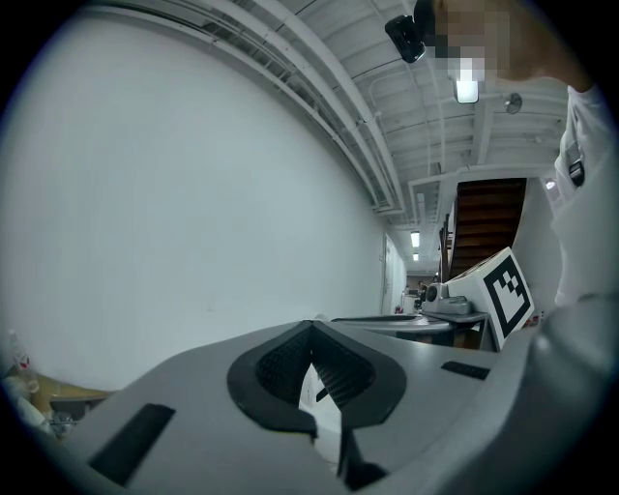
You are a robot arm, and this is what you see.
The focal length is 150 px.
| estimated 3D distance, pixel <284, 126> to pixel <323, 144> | 0.53 m |
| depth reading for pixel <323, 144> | 1.29 m |
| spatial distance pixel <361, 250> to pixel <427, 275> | 5.03 m |
